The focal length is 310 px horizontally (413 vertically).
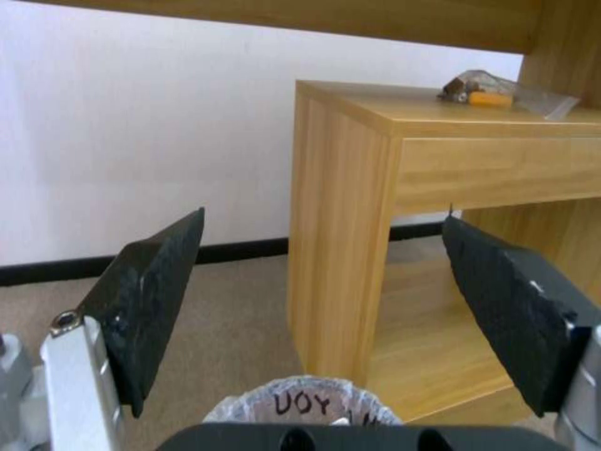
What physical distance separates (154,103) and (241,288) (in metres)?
0.498

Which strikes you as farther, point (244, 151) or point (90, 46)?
point (244, 151)

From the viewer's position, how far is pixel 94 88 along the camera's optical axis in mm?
815

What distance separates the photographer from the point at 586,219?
0.632m

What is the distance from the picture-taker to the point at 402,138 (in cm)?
36.6

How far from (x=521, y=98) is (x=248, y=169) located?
755mm

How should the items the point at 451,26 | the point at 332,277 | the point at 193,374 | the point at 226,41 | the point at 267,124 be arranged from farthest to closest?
the point at 267,124 > the point at 226,41 > the point at 193,374 > the point at 451,26 > the point at 332,277

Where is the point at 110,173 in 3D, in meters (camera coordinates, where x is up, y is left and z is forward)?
(0.121, 0.561, 0.900)

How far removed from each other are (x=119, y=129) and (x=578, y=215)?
115.0 centimetres

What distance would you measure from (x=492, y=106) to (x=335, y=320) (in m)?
0.382

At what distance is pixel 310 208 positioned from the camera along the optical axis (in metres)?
0.587

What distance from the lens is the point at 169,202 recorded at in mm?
987

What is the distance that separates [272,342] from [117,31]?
0.748 metres

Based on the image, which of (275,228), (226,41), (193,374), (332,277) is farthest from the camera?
(275,228)

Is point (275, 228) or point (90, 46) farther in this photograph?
point (275, 228)

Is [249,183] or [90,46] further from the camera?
[249,183]

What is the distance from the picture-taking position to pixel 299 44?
93.4 cm

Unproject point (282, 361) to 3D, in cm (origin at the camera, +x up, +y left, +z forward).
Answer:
(-26.3, 4.6, 80.1)

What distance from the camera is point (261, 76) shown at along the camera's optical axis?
941 millimetres

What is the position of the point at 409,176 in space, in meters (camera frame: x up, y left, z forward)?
(0.048, -0.139, 0.387)

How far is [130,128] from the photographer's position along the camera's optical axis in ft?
2.887

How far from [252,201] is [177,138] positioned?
28.6 cm

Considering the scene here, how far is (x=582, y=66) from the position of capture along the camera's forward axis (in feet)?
2.157
